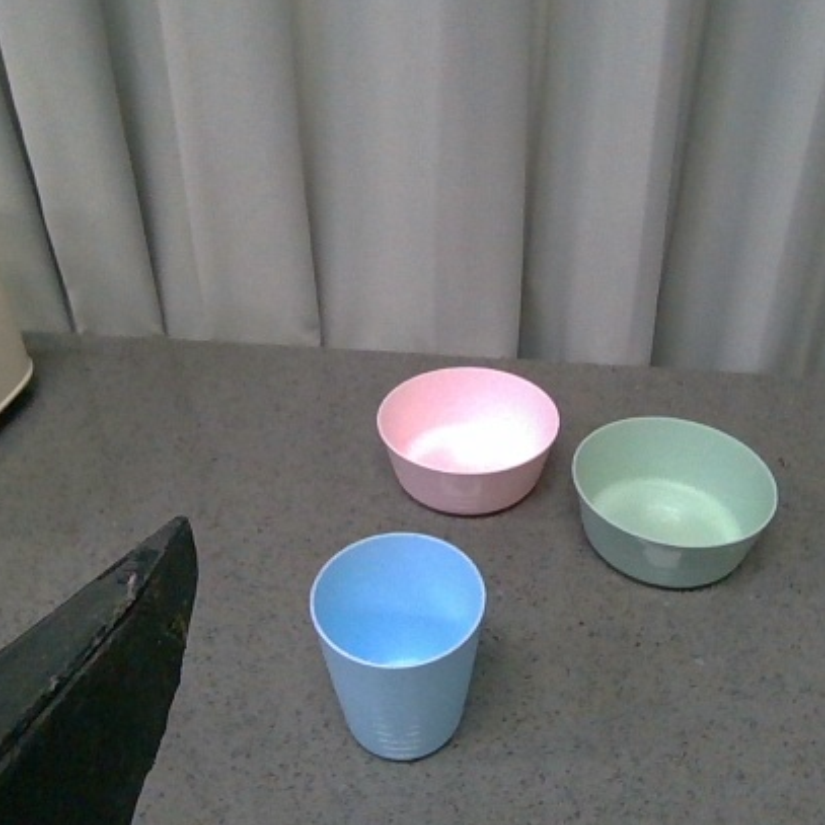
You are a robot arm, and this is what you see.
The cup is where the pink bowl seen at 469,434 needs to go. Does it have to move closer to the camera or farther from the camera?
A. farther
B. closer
B
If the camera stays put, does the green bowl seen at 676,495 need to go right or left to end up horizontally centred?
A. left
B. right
A
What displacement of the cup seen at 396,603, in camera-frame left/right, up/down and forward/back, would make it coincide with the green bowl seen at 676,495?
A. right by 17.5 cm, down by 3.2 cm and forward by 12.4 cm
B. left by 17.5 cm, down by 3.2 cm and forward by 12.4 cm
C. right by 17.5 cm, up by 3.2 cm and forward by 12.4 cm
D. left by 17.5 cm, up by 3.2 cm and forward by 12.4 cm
C
